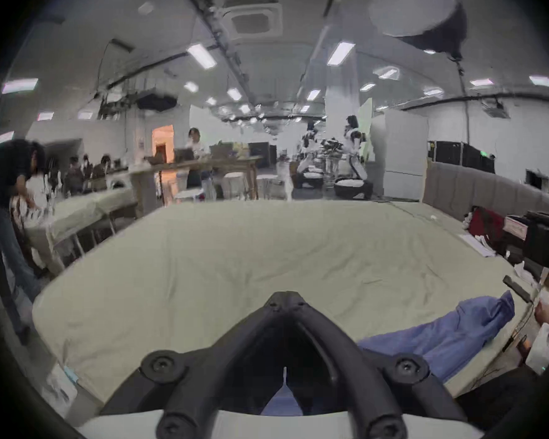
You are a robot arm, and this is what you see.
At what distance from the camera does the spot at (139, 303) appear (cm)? I'd estimate 30.7 centimeters.
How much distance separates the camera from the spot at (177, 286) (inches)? Close to 15.0 inches.
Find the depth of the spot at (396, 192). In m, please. Around 2.873 meters.
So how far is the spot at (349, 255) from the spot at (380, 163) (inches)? Somewhere around 128.8 inches.
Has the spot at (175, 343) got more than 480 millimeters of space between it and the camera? Nope
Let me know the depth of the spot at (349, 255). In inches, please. 20.0 inches, roughly.
